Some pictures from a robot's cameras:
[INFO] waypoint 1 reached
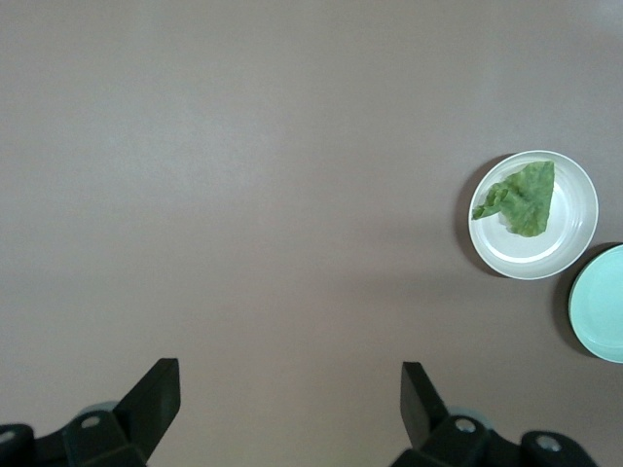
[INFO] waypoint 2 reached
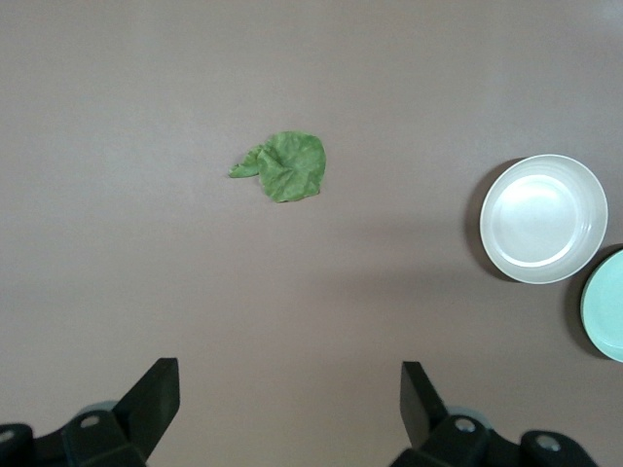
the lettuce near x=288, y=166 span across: 0.14m.
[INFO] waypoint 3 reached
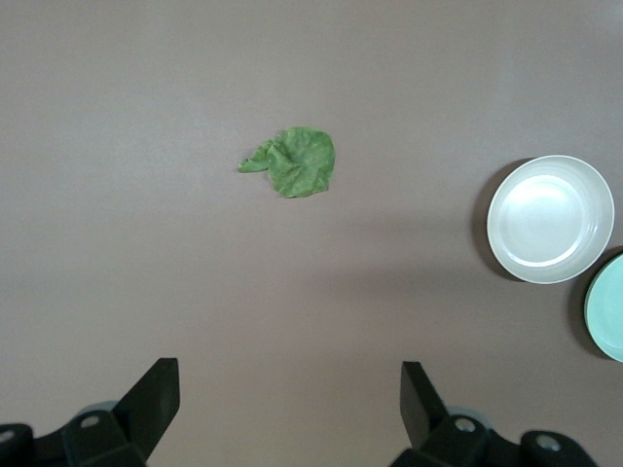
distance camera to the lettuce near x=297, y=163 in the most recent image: 0.56m.
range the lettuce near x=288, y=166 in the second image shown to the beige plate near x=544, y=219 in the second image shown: 0.41m.
